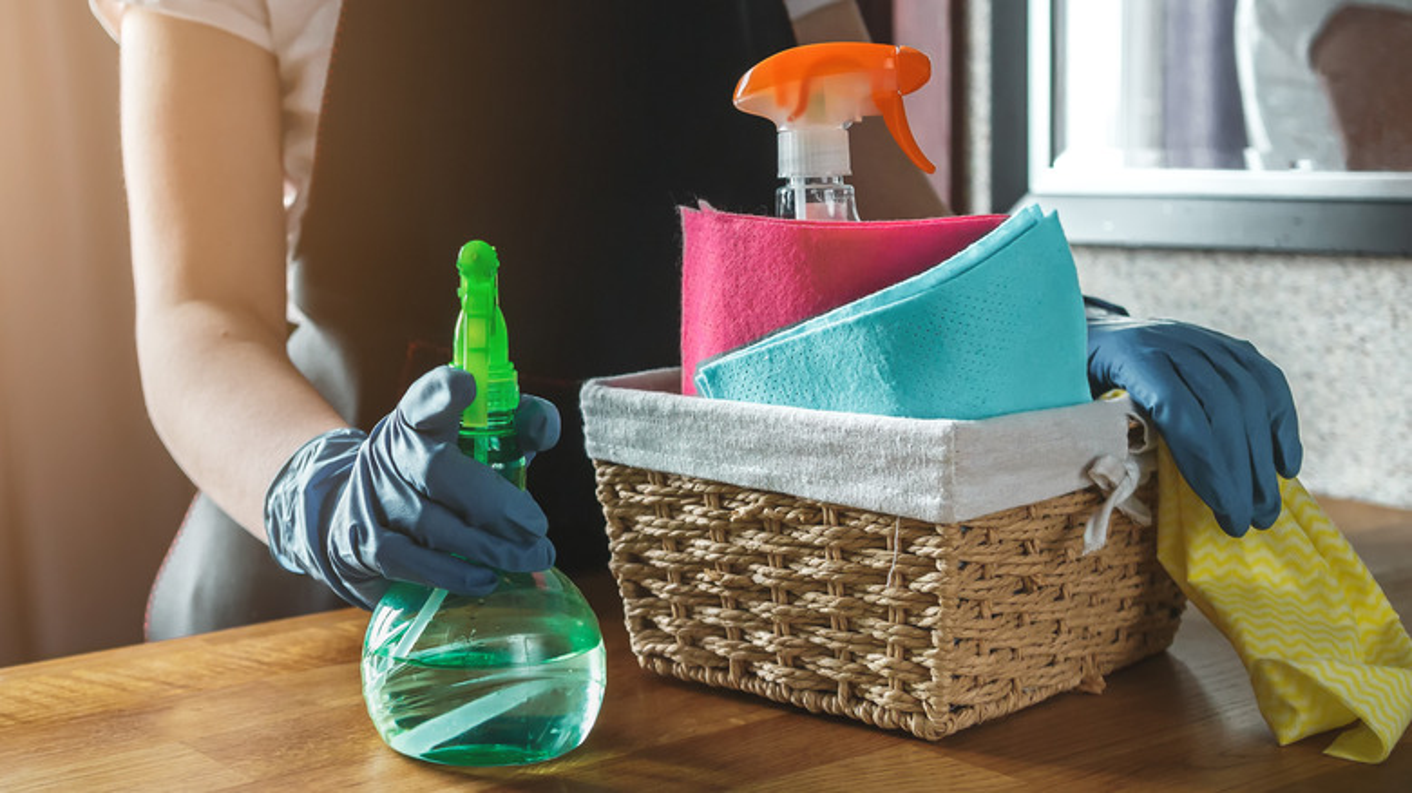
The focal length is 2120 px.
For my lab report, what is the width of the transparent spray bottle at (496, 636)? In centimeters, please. About 10.0 centimeters.
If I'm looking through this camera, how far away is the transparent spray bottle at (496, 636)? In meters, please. About 0.985 meters.
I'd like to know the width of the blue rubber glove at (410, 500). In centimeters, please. About 8.2 centimeters.
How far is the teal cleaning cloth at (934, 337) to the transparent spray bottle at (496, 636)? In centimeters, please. About 24.6 centimeters.
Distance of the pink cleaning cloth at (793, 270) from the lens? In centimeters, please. About 104.3 centimeters.
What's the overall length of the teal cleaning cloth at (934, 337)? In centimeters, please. About 18.4 centimeters.
